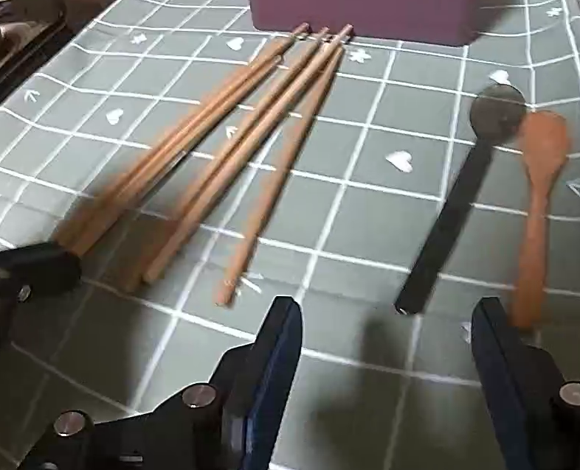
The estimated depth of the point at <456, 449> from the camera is fourteen centimetres.
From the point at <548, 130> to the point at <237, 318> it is twenty centimetres.
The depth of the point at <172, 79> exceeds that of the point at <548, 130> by nine centimetres.
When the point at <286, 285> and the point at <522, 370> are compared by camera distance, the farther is the point at <286, 285>.
